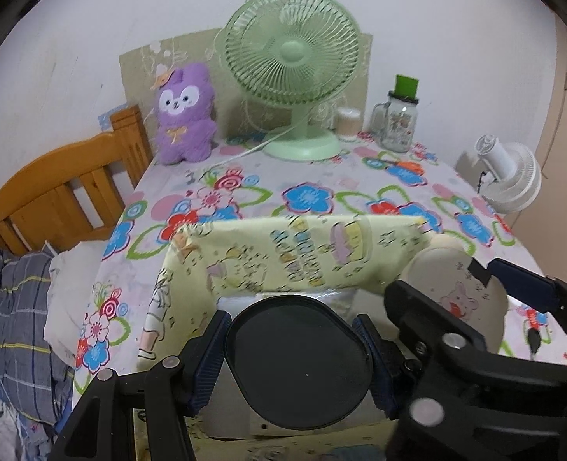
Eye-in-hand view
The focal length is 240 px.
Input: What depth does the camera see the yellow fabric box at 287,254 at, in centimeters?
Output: Approx. 18.1 cm
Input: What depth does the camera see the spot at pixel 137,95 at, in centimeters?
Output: Approx. 42.1 cm
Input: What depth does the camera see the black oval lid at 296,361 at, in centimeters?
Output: Approx. 9.4 cm
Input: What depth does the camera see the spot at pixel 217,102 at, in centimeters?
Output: Approx. 48.6 cm
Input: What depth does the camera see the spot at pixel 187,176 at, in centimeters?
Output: Approx. 41.6 cm
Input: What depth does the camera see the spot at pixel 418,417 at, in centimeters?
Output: Approx. 3.1 cm
